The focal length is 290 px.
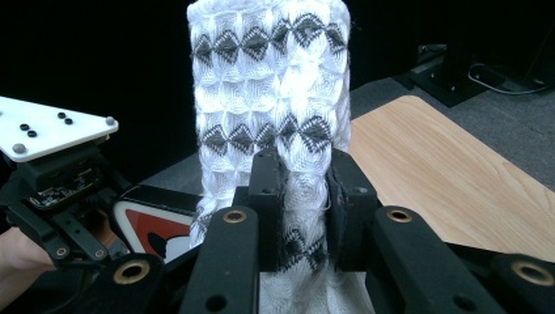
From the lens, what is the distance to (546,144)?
1.071m

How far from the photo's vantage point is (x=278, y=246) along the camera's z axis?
79 millimetres

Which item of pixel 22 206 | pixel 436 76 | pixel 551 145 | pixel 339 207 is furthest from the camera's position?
pixel 436 76

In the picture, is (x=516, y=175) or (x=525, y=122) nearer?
(x=516, y=175)

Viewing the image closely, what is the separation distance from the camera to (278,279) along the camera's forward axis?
0.089 m

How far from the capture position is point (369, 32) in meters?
1.167

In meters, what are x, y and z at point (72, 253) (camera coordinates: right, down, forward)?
(-0.137, 0.065, 0.190)

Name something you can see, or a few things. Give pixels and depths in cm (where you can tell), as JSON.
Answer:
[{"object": "white knitted cloth", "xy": [268, 98]}, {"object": "wooden table", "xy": [444, 170], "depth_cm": 42.4}]

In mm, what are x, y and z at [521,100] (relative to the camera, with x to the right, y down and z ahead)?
(1069, -247, 1231)

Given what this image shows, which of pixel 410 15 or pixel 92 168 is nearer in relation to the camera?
pixel 92 168

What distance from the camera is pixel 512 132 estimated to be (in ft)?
3.747

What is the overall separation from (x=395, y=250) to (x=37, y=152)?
198mm

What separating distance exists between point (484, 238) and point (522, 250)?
3.6 centimetres

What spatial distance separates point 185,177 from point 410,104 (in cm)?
105.1

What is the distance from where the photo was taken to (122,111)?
3.541ft

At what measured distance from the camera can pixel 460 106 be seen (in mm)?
1302

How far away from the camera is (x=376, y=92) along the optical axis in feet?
4.920

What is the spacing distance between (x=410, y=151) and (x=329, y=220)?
427 mm
